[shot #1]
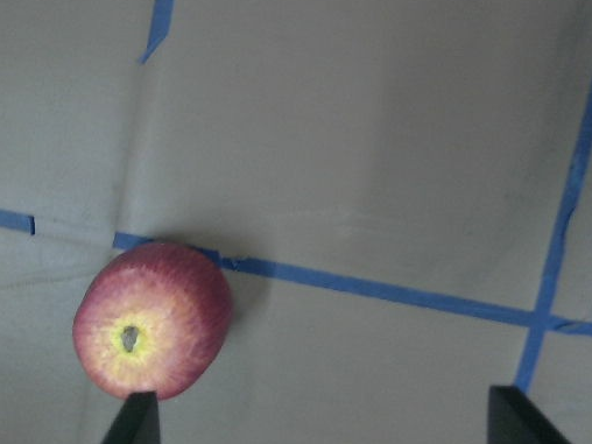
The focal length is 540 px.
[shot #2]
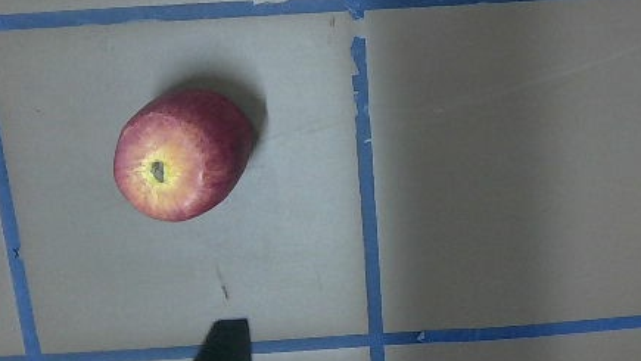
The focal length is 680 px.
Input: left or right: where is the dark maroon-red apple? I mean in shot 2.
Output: Left.
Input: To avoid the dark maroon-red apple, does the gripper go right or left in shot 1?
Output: Right.
